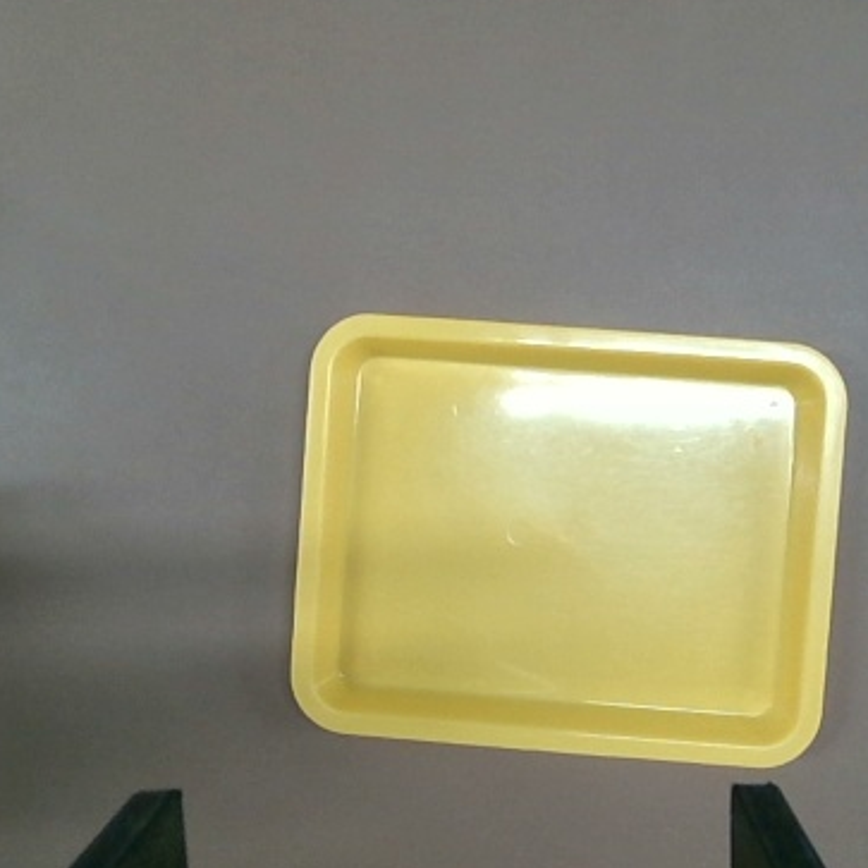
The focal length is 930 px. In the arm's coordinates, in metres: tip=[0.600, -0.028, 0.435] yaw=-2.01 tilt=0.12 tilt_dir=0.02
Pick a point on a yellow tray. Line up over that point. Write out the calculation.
Yellow tray: pixel (570, 532)
Going straight down, the gripper lands at: (535, 554)
Gap right in the picture ~ 0.023 m
Gap up in the picture ~ 0.014 m
Picture right, in the arm's axes = (cos(yaw), sin(yaw)) = (cos(-2.01), sin(-2.01)) = (-0.425, -0.905)
Picture up, in the arm's axes = (-sin(yaw), cos(yaw)) = (0.905, -0.425)
Move = gap right * picture right + gap up * picture up = 0.023 * (-0.425, -0.905) + 0.014 * (0.905, -0.425) = (0.003, -0.027) m
New position = tip + move = (0.600, -0.028) + (0.003, -0.027) = (0.603, -0.055) m
Distance to move = sqrt(0.003**2 + (-0.027)**2) = 0.027 m
Lined up to begin with (within 0.02 m)? 0.027 >= 0.02, so no
